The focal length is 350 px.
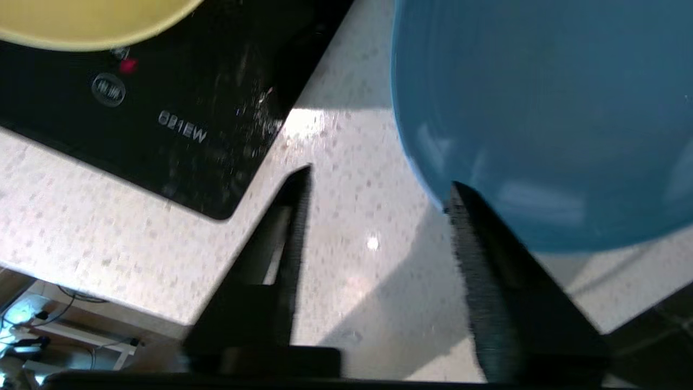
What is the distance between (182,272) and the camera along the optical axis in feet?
0.74

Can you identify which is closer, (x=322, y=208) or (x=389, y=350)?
(x=322, y=208)

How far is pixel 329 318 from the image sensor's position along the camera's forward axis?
256mm

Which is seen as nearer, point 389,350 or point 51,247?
point 51,247

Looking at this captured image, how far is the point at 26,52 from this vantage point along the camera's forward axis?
0.495 ft

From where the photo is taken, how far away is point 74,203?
194 millimetres

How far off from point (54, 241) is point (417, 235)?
219 mm

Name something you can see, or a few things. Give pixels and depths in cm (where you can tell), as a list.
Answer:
- plate [541, 109]: 17.7 cm
- yellow-green bowl [92, 22]

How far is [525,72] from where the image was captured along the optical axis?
16.8cm

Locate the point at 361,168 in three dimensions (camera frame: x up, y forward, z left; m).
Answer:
(0.017, 0.194, -0.007)

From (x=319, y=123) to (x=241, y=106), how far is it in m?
0.04

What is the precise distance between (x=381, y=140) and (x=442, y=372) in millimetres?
221

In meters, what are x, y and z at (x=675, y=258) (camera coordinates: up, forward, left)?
(-0.041, 0.244, -0.228)

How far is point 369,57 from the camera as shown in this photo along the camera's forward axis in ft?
0.54

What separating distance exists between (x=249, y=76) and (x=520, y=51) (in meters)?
0.13

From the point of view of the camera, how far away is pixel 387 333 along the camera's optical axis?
10.58 inches

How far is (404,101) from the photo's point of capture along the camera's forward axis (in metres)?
0.15
